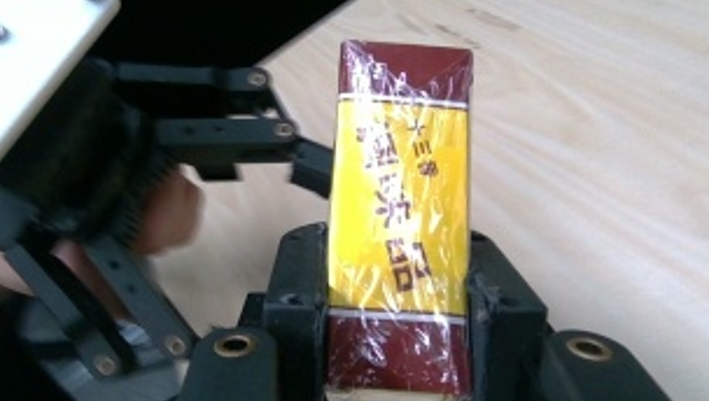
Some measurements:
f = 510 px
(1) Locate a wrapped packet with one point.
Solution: <402, 157>
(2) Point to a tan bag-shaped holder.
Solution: tan bag-shaped holder not visible
